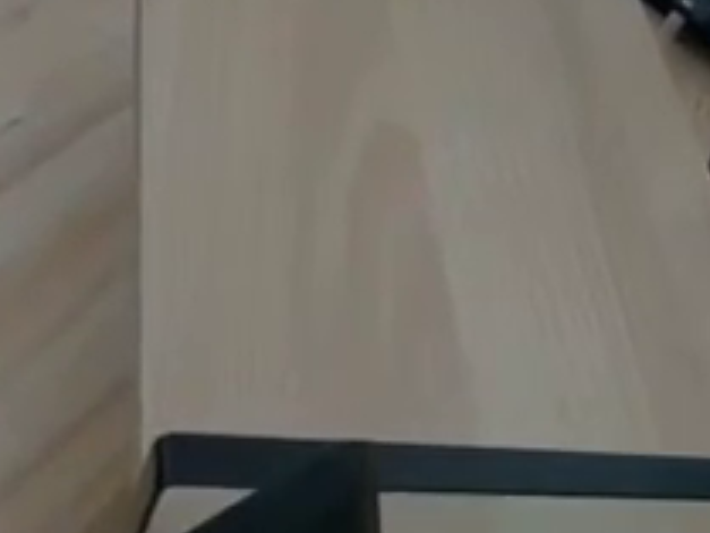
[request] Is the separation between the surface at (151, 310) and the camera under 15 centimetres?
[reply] no
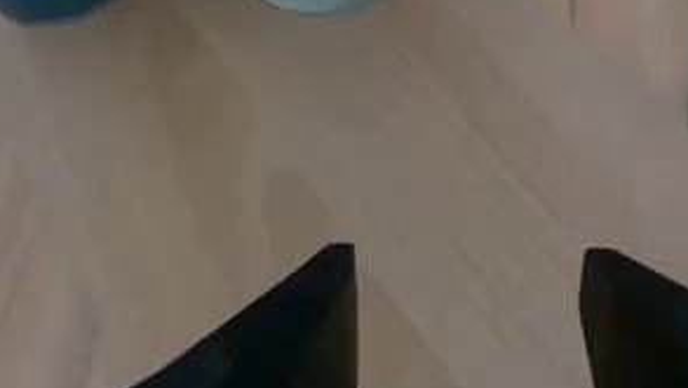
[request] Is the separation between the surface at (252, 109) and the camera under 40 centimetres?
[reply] yes
